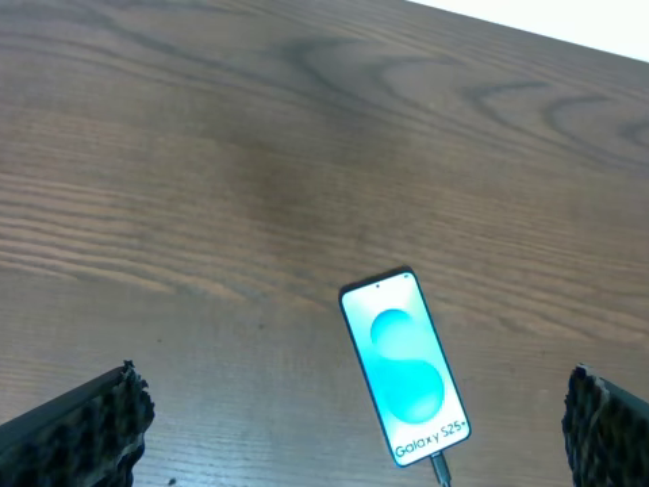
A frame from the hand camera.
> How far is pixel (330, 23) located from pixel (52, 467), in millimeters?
480 millimetres
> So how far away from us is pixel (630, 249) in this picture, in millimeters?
454 millimetres
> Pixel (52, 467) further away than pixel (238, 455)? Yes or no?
no
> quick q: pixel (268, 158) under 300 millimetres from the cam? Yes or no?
no
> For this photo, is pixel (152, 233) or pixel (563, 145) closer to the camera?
pixel (152, 233)
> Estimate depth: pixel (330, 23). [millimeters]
466 millimetres
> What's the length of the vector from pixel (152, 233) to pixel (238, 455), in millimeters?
200 millimetres
